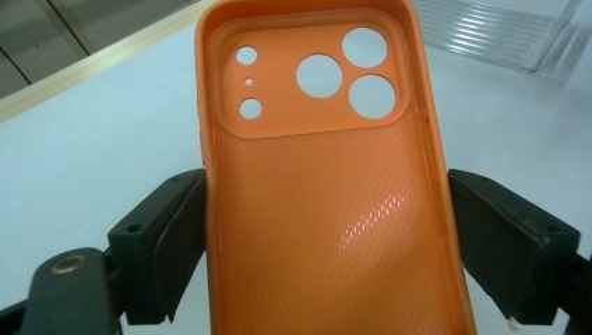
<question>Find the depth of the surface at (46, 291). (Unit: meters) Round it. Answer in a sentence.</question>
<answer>The surface at (46, 291) has a depth from the camera of 0.05 m.</answer>
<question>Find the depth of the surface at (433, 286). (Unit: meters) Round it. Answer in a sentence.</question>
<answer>The surface at (433, 286) has a depth from the camera of 0.08 m.</answer>
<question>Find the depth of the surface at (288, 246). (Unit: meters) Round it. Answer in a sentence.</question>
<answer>The surface at (288, 246) has a depth from the camera of 0.09 m.</answer>
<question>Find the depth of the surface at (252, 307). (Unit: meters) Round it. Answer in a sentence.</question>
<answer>The surface at (252, 307) has a depth from the camera of 0.09 m.</answer>
